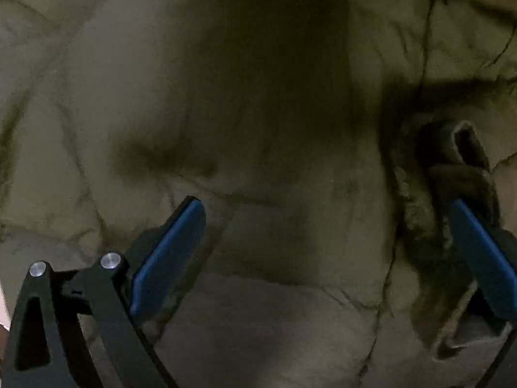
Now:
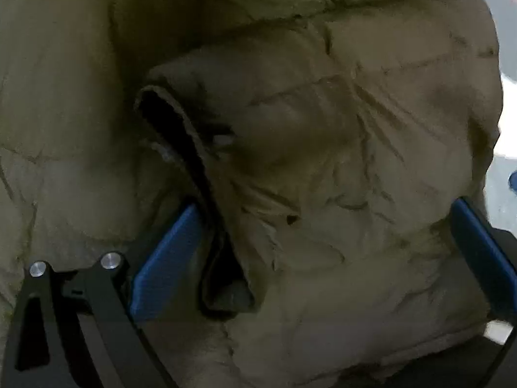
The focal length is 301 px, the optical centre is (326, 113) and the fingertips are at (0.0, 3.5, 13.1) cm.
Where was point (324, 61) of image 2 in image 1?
out of view
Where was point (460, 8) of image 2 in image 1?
out of view
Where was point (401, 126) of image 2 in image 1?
out of view
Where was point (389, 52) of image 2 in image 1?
out of view
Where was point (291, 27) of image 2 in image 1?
[506, 93]
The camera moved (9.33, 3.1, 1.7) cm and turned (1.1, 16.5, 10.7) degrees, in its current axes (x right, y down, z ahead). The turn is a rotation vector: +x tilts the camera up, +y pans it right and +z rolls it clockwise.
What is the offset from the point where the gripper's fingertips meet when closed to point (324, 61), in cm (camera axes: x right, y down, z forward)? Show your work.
Same point in image 1: out of view, so can't triangulate
Depth ≈ 20.3 cm
Right of the camera = (x - centre x) * depth / focal length = (324 - 326) * 20.3 / 301 = -0.1 cm
Down from the camera = (y - centre y) * depth / focal length = (61 - 113) * 20.3 / 301 = -3.5 cm
Offset = (right, down, depth) - fingertips = (-0.1, -3.5, 20.3) - (0.0, 3.5, 13.1) = (-0.1, -7.0, 7.2) cm
If I closed now, would that point be between the fingertips? no
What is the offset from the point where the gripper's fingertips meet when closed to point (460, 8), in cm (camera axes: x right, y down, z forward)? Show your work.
Same point in image 1: out of view, so can't triangulate
Depth ≈ 27.8 cm
Right of the camera ≈ 14.0 cm
Down from the camera ≈ -10.9 cm
Offset = (right, down, depth) - fingertips = (14.0, -10.9, 27.8) - (0.0, 3.5, 13.1) = (14.0, -14.4, 14.7) cm
If I closed now, would that point be between the fingertips? no
